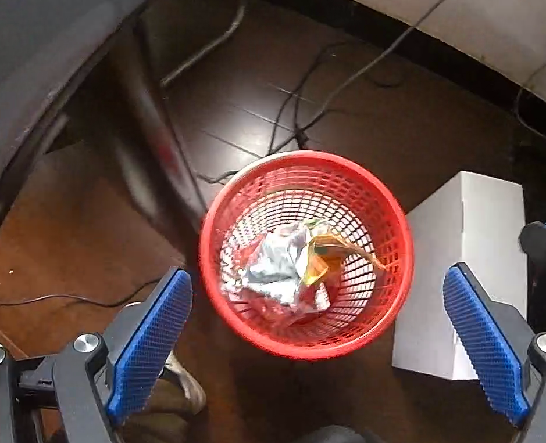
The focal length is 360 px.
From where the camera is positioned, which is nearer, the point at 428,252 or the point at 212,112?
the point at 428,252

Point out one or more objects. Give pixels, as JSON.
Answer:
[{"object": "red bin", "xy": [306, 255]}]

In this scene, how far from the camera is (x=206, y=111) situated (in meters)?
0.83

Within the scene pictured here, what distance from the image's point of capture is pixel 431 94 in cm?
88.3

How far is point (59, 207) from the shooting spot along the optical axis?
0.74 metres

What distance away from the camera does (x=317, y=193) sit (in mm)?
415

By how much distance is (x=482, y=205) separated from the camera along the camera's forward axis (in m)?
0.49

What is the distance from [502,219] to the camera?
0.49 m

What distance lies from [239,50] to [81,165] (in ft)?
1.69

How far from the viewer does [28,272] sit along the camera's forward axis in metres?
0.70

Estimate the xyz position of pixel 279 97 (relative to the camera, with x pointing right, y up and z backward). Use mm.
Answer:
(12, 310, -853)

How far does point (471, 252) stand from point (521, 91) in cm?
67.4

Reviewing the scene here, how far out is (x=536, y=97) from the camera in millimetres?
782

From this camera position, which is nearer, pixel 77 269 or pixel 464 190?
pixel 464 190

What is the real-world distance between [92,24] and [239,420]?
73.2 centimetres

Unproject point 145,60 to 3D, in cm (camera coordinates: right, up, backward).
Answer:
(-7.5, 8.8, -17.9)

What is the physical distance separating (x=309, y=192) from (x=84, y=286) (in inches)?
22.63

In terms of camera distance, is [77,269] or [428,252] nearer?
[428,252]
